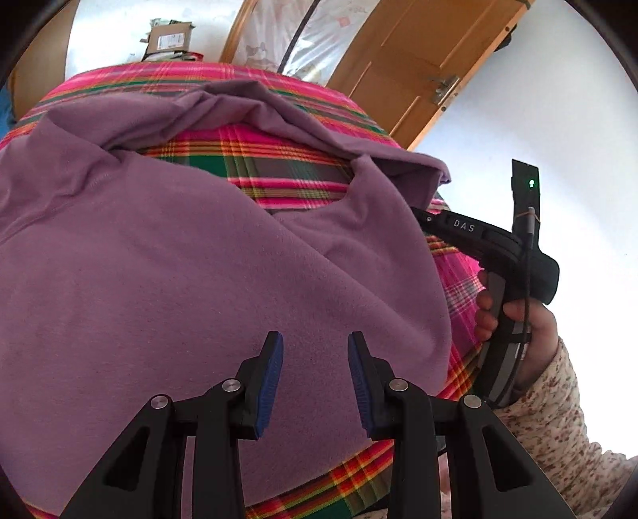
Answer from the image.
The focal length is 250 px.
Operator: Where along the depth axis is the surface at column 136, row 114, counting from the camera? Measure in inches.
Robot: 4.6 in
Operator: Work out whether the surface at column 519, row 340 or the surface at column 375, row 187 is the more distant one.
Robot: the surface at column 375, row 187
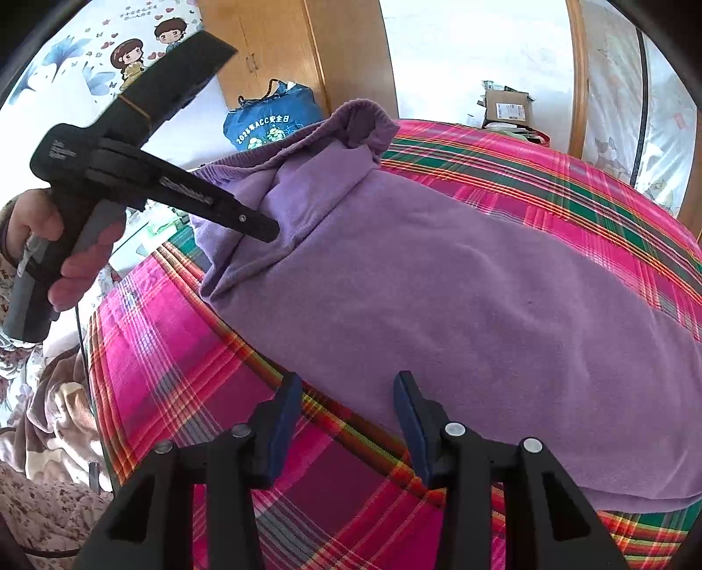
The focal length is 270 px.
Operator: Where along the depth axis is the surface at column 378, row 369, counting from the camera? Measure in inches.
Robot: 5.2 in
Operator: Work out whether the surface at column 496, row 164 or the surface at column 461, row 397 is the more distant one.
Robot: the surface at column 496, row 164
